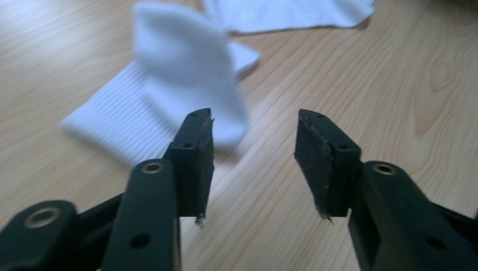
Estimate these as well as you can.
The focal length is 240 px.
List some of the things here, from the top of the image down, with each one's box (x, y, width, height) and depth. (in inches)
white cloth: [203, 0, 171, 33], 9.2 in
white cloth: [61, 3, 198, 163], 6.4 in

